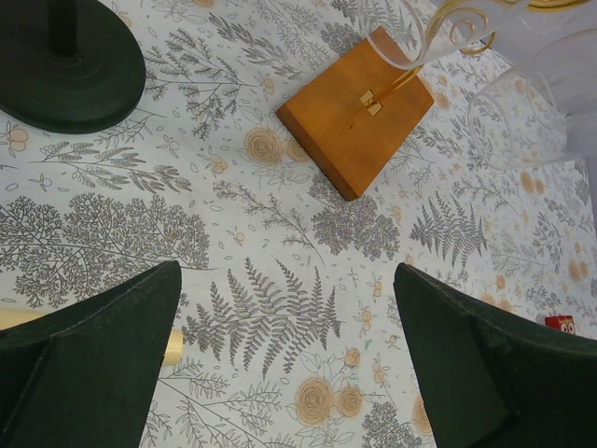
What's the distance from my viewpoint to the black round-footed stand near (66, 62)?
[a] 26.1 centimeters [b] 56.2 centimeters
a
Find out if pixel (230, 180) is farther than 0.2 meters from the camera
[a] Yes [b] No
a
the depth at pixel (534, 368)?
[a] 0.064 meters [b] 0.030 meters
a
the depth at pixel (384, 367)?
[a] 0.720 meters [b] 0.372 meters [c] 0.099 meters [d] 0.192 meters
b
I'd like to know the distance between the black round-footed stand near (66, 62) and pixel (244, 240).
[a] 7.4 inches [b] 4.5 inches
a
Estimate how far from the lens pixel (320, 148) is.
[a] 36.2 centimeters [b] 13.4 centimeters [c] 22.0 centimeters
a
